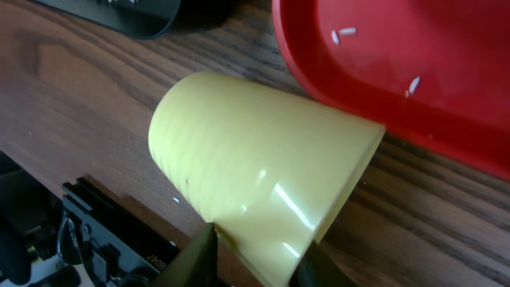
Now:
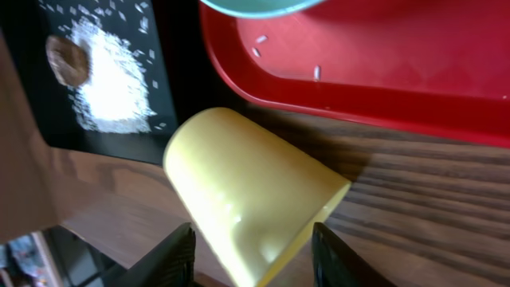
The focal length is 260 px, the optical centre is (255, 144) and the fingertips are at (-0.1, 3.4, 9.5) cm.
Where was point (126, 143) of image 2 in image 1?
[76, 8]
